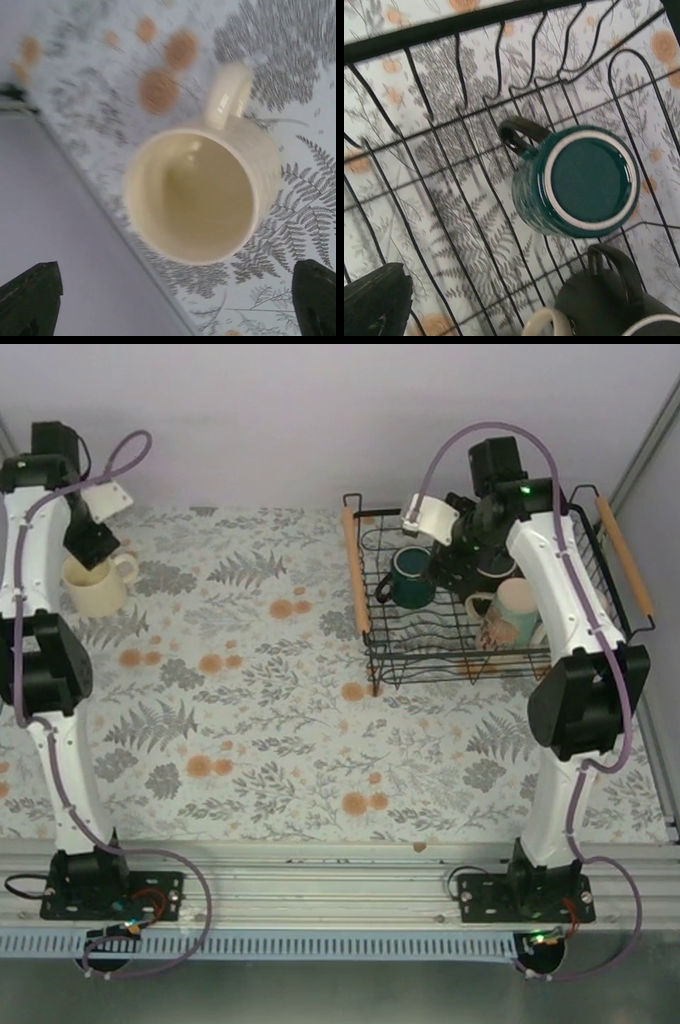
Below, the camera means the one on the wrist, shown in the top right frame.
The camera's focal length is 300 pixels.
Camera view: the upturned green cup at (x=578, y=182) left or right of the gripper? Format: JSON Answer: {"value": "right"}
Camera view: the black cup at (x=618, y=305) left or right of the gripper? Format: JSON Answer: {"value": "right"}
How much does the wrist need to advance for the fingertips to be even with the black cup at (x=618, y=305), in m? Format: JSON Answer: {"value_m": 0.089}
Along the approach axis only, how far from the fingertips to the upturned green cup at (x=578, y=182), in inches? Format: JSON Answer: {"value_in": 4.5}
